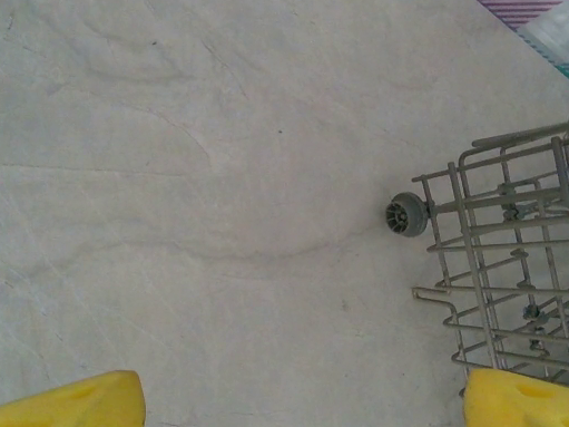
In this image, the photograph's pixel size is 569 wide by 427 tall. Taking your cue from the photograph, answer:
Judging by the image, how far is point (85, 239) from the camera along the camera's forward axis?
0.26 m

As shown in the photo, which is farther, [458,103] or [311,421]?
[458,103]

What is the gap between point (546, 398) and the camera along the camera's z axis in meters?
0.07

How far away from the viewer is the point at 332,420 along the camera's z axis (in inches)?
12.41

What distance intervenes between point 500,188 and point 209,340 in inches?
12.64

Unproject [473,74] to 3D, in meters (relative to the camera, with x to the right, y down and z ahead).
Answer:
(0.194, -0.142, 0.443)

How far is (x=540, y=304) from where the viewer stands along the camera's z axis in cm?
42.5

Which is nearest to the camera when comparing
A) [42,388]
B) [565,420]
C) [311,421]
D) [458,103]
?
[565,420]

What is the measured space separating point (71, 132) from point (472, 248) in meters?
0.27

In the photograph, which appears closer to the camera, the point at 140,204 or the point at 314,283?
the point at 140,204

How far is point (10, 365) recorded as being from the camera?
0.23m

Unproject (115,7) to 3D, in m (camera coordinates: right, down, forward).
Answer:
(-0.108, -0.131, 0.284)

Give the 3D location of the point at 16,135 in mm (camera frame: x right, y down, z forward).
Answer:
(-150, -43, 249)

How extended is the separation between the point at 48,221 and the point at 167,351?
10.3cm

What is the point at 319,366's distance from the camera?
0.32 meters

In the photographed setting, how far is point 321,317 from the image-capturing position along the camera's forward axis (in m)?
0.32

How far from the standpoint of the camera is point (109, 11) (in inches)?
11.12

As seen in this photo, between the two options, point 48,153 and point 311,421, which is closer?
point 48,153

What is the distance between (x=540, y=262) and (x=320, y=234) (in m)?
0.28

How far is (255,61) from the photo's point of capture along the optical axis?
0.33 metres

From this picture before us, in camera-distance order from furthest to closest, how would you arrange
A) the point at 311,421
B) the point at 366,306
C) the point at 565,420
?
1. the point at 366,306
2. the point at 311,421
3. the point at 565,420

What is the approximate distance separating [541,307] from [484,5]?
33.5 centimetres

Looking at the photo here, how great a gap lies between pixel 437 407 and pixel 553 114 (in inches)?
14.40
